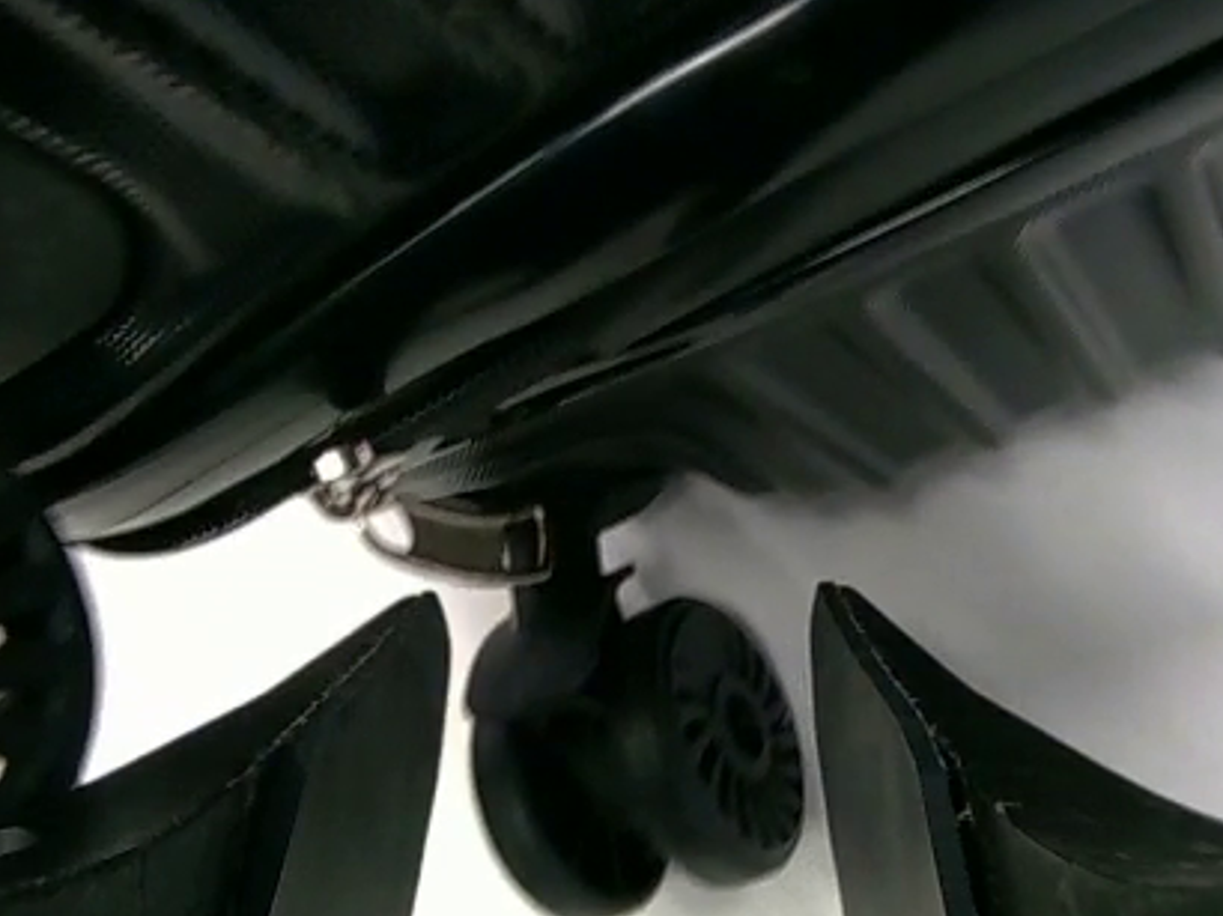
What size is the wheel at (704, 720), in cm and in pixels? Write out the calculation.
True span ≈ 5.1 cm
Endpoints: (674, 600), (744, 881)
Span in pixels = √((744 - 674)² + (881 - 600)²) = 290 px
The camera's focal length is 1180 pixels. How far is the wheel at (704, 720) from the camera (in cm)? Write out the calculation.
Distance from the camera = focal length · true span / span in pixels = 1180 · 5.1 / 290 = 20.8 cm
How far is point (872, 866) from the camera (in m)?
0.10
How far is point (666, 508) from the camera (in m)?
0.26
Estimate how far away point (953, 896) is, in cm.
7.2
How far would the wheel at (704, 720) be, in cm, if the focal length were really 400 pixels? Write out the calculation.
Distance from the camera = focal length · true span / span in pixels = 400 · 5.1 / 290 = 7.0 cm
